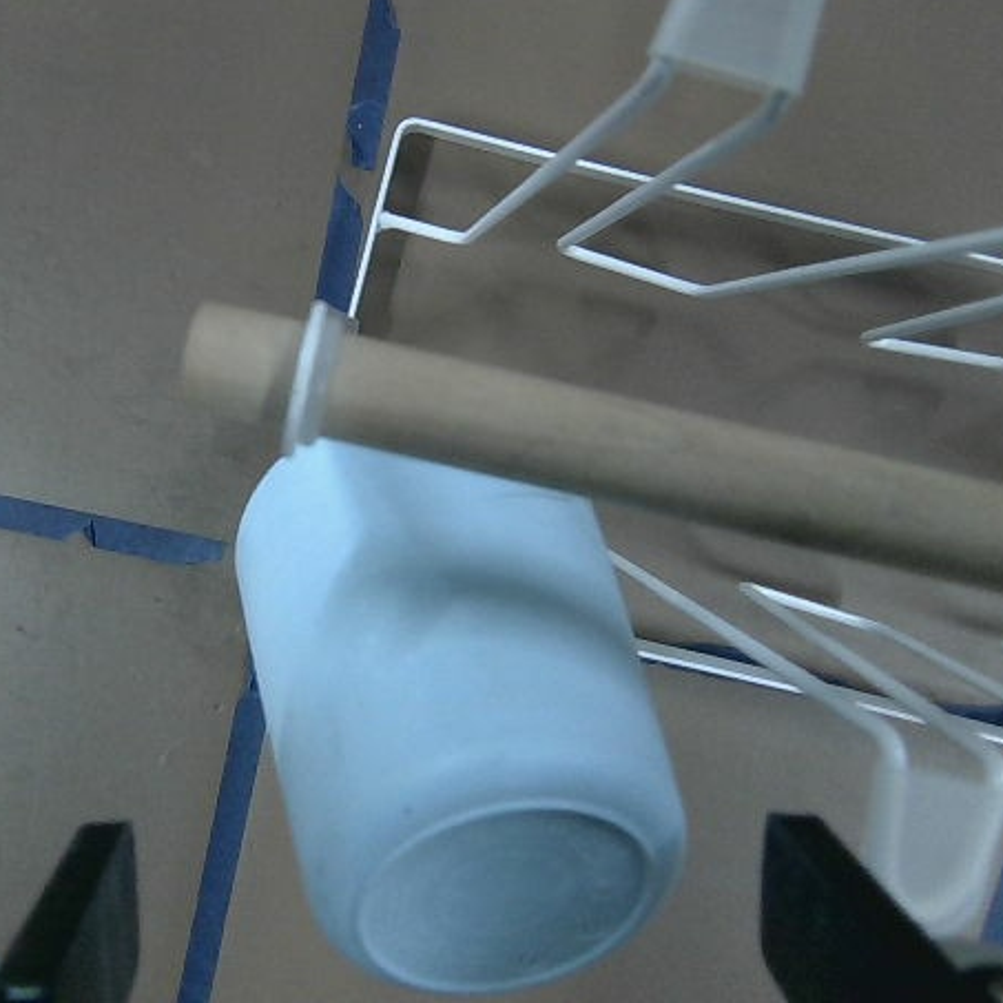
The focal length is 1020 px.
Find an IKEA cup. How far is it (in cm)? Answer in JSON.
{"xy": [483, 804], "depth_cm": 14.0}
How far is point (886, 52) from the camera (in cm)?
28.1
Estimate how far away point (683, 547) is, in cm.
30.1
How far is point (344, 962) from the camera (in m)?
0.323
